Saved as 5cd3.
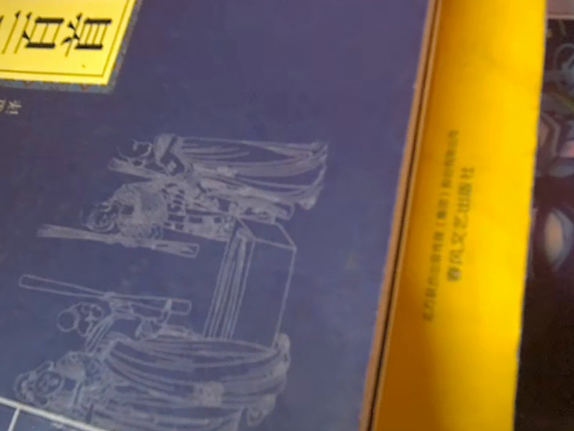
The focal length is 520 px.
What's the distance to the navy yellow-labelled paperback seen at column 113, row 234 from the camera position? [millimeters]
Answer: Its depth is about 117 millimetres.
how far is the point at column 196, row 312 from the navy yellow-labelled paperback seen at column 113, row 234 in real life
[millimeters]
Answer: My estimate is 29 millimetres.
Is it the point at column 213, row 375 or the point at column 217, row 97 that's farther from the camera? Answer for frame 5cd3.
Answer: The point at column 217, row 97, I'd say.
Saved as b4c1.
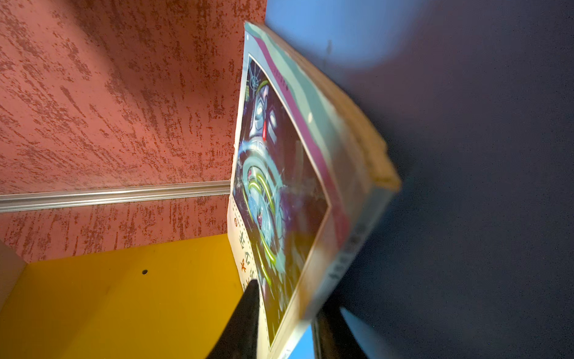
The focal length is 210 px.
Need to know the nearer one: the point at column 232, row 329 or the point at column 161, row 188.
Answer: Closer: the point at column 232, row 329
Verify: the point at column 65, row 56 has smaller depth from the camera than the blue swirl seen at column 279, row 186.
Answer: No.
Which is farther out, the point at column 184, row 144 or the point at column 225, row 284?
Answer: The point at column 184, row 144 lies farther out.
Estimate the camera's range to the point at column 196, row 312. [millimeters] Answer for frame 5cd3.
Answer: The camera is 105 millimetres from the point at column 196, row 312.
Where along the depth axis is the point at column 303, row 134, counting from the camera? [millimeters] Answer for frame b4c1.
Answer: It's roughly 87 millimetres from the lens.
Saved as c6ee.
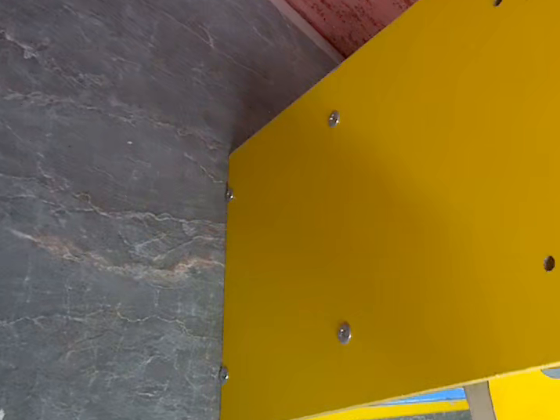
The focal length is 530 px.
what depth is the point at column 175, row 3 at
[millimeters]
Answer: Roughly 488 millimetres from the viewpoint.
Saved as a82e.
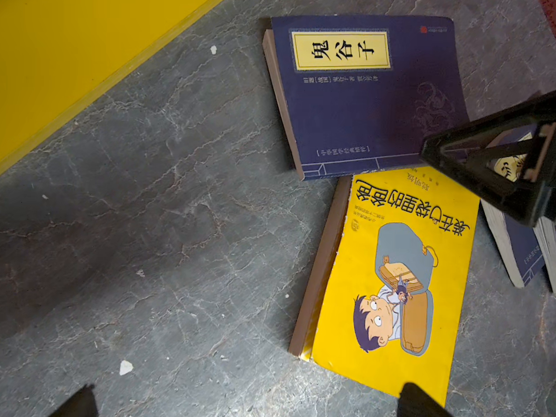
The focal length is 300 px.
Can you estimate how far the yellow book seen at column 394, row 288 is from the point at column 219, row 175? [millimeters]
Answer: Estimated: 167 millimetres.
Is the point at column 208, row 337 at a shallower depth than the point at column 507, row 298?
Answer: Yes.
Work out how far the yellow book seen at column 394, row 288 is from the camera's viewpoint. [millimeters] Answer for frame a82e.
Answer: Somewhere near 258 millimetres.
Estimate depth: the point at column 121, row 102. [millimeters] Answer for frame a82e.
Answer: It's 224 millimetres away.
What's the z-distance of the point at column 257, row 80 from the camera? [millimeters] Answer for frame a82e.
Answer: I'd say 271 millimetres.
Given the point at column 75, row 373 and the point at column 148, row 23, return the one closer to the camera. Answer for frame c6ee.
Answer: The point at column 75, row 373 sits closer.
